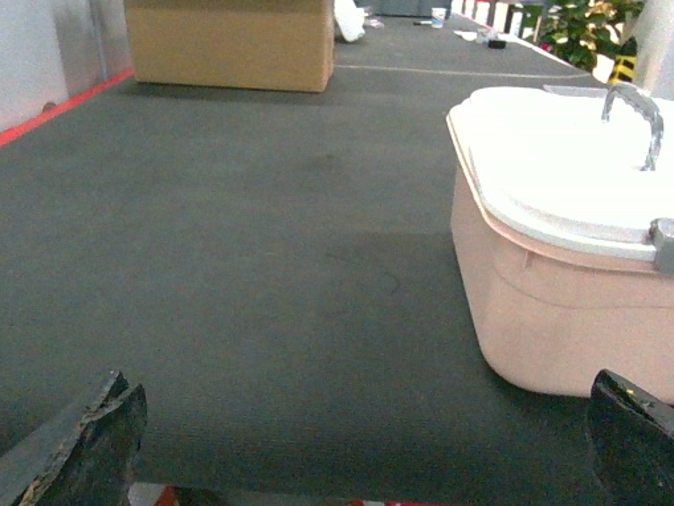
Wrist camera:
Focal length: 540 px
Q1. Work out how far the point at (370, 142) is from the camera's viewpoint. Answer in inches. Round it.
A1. Somewhere near 37 in.

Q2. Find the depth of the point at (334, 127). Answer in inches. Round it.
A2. It's about 40 in away.

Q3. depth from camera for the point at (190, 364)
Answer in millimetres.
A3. Approximately 421 mm.

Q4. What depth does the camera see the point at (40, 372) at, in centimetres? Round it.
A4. Looks like 41 cm.

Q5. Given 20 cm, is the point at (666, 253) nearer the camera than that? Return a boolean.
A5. False

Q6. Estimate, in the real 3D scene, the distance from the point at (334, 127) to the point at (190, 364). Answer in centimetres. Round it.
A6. My estimate is 69 cm.

